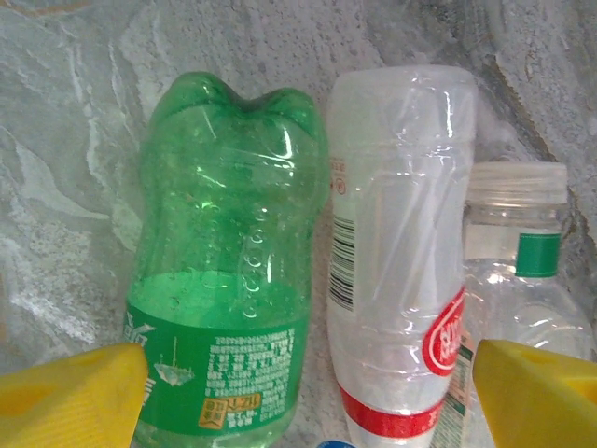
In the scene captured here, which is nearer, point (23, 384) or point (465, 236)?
point (23, 384)

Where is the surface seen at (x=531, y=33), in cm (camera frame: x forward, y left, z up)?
(19.5, -12.3, 10.3)

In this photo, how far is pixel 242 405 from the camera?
10.4 cm

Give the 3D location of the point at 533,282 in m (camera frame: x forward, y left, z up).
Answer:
(0.152, -0.097, -0.024)

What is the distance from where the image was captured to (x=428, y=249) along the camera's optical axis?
5.06 inches

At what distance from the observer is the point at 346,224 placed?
0.136 meters

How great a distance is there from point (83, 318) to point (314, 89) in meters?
0.134

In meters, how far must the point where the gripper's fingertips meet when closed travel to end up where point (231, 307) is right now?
0.027

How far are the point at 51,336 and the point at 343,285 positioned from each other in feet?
0.374

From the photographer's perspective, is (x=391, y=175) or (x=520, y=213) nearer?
(x=391, y=175)

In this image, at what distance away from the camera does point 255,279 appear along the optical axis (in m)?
0.109

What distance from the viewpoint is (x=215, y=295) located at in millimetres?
103

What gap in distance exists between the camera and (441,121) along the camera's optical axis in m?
0.119

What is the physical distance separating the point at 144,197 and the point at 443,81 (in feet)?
0.383

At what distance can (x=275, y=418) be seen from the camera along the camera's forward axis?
4.43 inches

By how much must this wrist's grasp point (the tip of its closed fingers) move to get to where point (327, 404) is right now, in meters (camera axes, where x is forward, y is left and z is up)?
(0.089, -0.011, -0.055)

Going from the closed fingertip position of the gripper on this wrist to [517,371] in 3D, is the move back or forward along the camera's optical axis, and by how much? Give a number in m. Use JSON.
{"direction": "back", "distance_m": 0.018}

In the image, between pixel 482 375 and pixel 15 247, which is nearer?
pixel 482 375

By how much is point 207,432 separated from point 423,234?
9.1 cm

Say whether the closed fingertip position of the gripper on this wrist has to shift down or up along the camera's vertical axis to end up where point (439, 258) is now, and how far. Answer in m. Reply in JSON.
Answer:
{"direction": "up", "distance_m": 0.023}

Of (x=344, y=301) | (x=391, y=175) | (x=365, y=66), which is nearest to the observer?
(x=391, y=175)

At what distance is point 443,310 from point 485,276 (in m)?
0.041

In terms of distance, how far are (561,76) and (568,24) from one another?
1.09 inches

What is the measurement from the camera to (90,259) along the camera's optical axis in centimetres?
14.0

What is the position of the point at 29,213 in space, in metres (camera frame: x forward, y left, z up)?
(0.131, 0.099, 0.004)

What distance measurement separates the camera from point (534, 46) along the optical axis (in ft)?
0.646

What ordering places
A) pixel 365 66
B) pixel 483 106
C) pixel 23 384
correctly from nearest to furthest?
pixel 23 384
pixel 365 66
pixel 483 106
